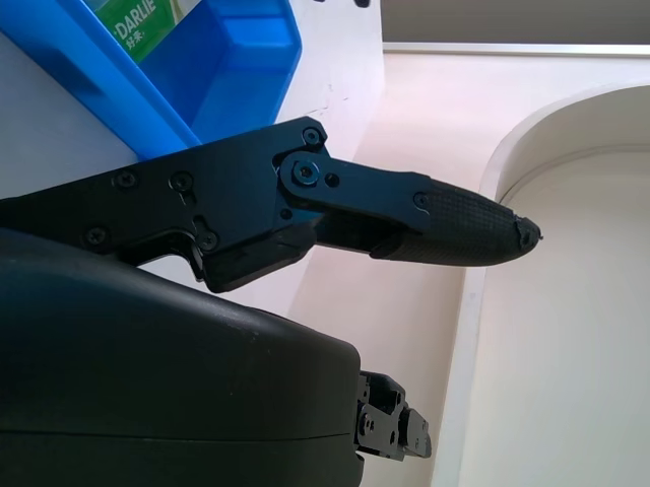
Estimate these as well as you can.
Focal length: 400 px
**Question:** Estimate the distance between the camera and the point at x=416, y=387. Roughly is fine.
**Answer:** approximately 86 cm

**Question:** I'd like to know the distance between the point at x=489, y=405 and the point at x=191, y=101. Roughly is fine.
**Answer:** approximately 78 cm

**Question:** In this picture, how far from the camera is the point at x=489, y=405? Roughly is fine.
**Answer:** approximately 81 cm

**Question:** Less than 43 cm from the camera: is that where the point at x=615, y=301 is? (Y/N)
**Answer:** N

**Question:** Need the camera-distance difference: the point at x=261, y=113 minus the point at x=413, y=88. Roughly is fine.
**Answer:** approximately -90 cm

